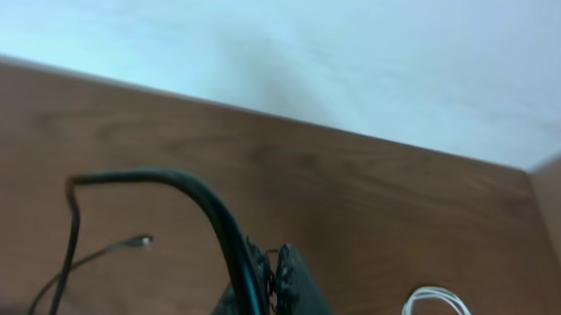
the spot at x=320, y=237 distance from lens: 50.9 centimetres
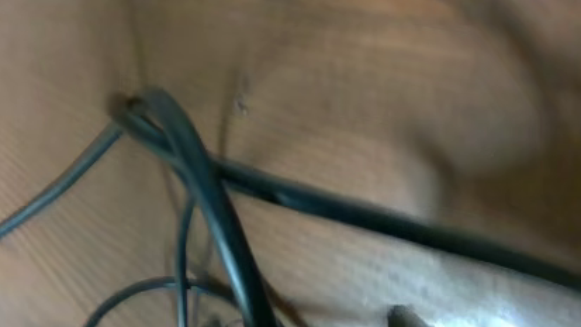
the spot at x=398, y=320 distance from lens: 14.1 centimetres
